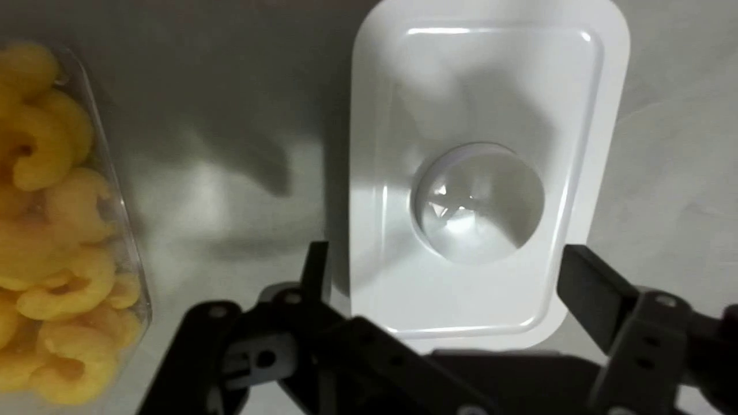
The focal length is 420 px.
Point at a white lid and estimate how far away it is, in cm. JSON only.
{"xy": [488, 84], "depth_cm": 16.2}
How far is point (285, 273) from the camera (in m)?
0.225
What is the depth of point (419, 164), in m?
0.171
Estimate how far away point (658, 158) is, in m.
0.214
